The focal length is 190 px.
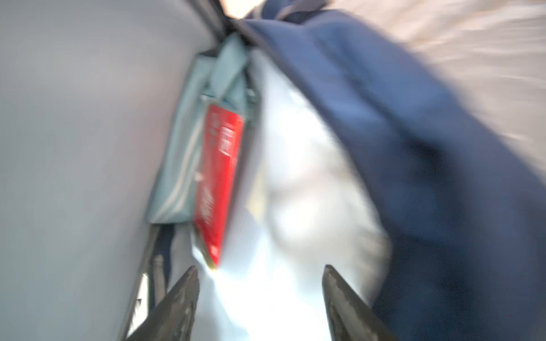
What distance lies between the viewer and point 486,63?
5.09 inches

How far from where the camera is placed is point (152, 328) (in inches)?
2.20

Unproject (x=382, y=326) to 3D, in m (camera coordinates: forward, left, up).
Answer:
(0.060, -0.039, -0.047)

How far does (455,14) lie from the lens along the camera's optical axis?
5.83 inches

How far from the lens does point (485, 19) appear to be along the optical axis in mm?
135

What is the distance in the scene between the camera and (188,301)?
0.07 metres

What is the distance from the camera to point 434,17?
0.16 m

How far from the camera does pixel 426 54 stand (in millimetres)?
157

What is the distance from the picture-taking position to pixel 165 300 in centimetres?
6.7

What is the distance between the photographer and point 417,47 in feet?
0.53
